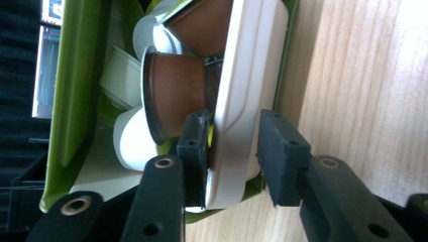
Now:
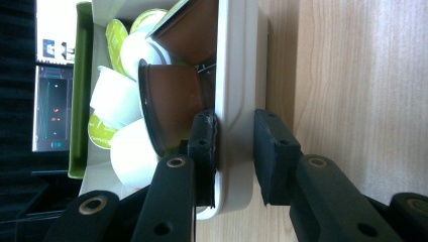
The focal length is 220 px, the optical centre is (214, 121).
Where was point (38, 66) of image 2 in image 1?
[43, 26]
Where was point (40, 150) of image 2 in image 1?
[41, 117]
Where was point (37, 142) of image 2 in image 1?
[38, 108]
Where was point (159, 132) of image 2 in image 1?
moved
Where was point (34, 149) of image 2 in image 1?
[34, 115]
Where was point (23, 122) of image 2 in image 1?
[24, 85]
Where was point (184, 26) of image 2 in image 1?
moved
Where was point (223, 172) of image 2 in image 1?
moved
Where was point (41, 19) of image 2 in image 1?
out of view
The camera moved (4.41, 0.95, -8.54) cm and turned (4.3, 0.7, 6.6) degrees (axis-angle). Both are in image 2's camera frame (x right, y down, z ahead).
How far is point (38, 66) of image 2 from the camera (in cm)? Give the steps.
Match in image 1: (43, 26)
Lens distortion: small
Without the rotation = (43, 26) rotated by (-4.3, -0.7, -6.6) degrees = (34, 64)
Shift in x = 34 - 38 = -4 px, too small to triangulate
Estimated depth ≈ 152.7 cm
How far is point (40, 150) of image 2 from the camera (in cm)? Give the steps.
Match in image 1: (41, 117)
Lens distortion: small
Without the rotation = (41, 117) rotated by (-4.3, -0.7, -6.6) degrees = (37, 154)
Shift in y = 154 - 150 = 4 px, too small to triangulate
Estimated depth ≈ 157.0 cm
